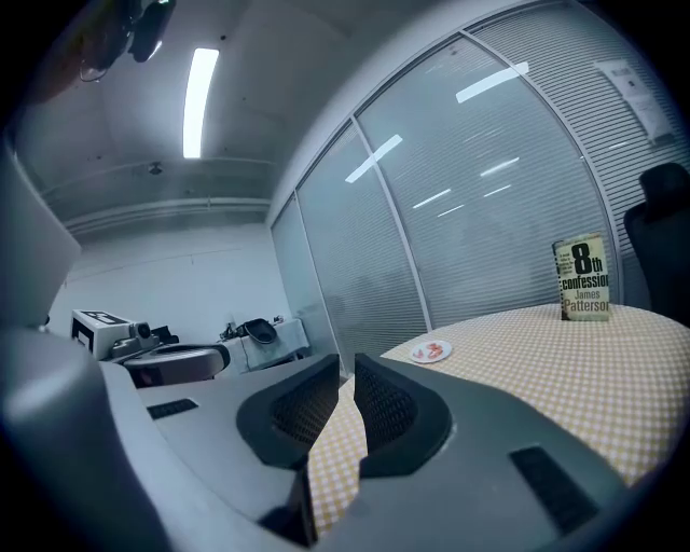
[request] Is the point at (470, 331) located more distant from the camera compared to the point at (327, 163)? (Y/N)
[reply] N.
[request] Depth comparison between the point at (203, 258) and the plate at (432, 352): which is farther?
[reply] The point at (203, 258).
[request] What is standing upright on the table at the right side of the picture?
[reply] It is a paperback book.
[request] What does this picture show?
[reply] A wide-angle view past a dark gripper shows a room with a checked cloth-covered table, glass partitions with blinds and a lit ceiling.
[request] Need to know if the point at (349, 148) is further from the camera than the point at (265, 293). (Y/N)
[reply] N.
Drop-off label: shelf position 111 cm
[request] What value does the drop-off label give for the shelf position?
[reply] 111 cm
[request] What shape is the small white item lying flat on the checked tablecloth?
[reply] Round
